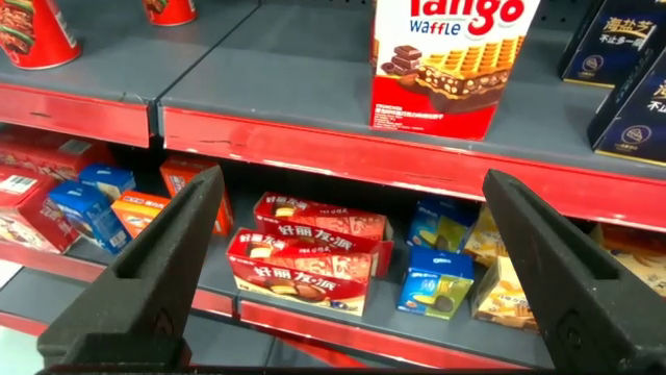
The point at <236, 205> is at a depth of 0.756 m.
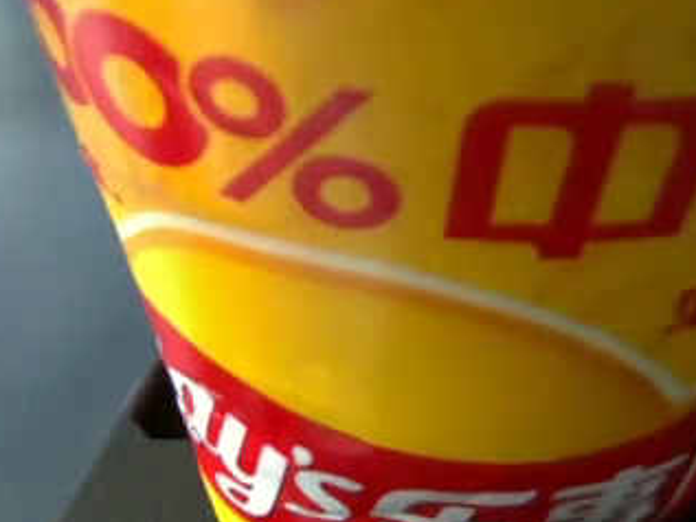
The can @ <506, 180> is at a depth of 0.040 m.
